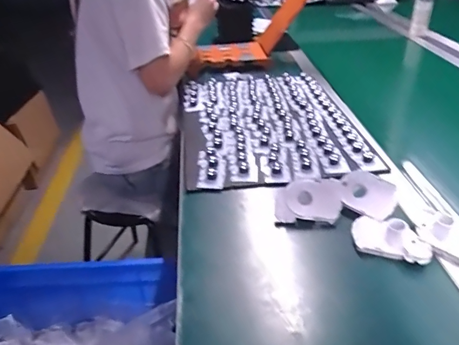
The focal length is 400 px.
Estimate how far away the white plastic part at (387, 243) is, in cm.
56.7
